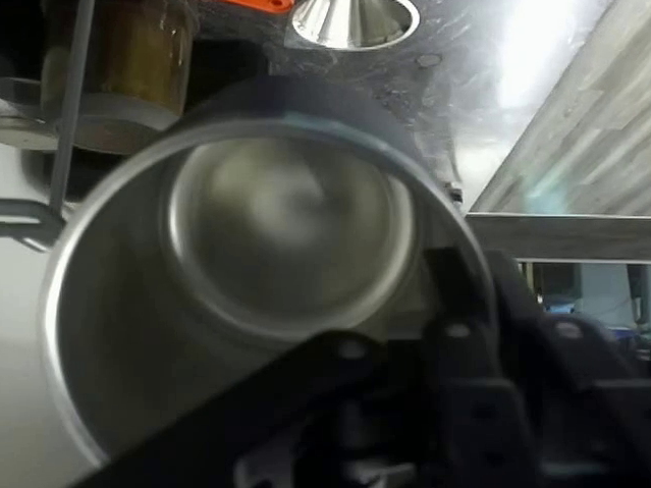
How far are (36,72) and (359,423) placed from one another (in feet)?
1.98

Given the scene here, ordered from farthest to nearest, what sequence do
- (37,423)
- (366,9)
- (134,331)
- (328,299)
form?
(37,423) > (366,9) > (328,299) > (134,331)

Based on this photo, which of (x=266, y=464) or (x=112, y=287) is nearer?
(x=266, y=464)

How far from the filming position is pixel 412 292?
0.715 ft

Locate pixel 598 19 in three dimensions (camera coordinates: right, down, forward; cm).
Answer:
(28.3, -23.3, 76.2)

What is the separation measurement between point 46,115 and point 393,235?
1.517 feet

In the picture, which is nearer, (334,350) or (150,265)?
(334,350)

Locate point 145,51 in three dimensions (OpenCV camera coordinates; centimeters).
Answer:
(-12.7, -13.6, 52.5)

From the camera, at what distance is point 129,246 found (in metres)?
0.19

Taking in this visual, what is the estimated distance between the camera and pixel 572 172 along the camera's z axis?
4194mm

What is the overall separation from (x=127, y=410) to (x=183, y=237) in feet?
0.18

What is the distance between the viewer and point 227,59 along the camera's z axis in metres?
0.83

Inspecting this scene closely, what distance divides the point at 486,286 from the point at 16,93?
581 mm

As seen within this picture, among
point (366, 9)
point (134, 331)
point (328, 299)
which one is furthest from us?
point (366, 9)

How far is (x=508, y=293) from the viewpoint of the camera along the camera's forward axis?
14.6 cm

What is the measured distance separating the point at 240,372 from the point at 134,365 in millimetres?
33

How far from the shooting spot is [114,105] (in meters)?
0.51

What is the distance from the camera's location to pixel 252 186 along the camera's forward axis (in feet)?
0.71

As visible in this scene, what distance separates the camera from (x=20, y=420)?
795mm

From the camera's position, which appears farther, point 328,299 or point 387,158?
point 328,299

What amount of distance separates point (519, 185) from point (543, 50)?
12.537 ft

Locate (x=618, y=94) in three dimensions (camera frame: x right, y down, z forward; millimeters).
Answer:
(1218, -623, 3060)

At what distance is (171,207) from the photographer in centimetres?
20.7
